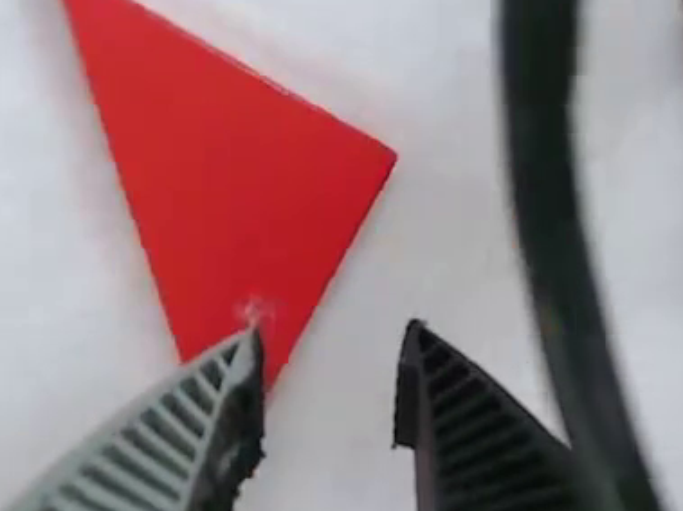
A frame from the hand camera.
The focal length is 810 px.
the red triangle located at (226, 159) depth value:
138 millimeters
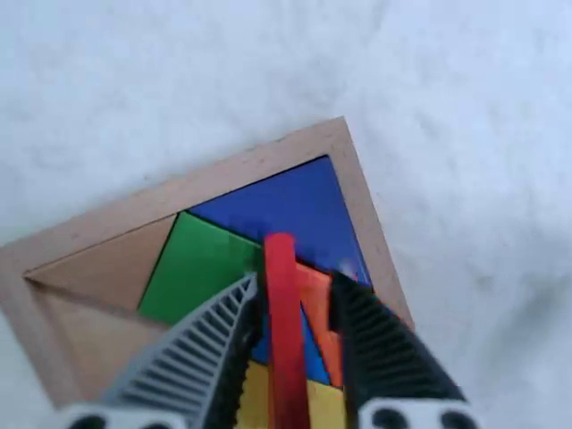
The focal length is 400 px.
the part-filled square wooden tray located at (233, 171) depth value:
125 millimeters
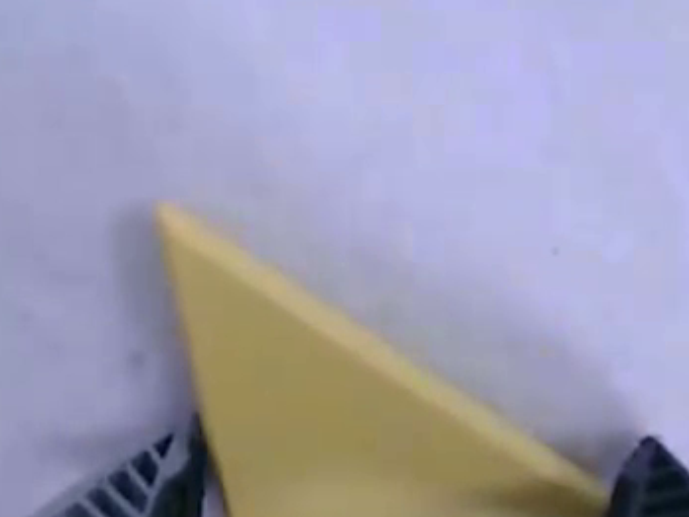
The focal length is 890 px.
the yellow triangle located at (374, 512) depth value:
116 millimeters
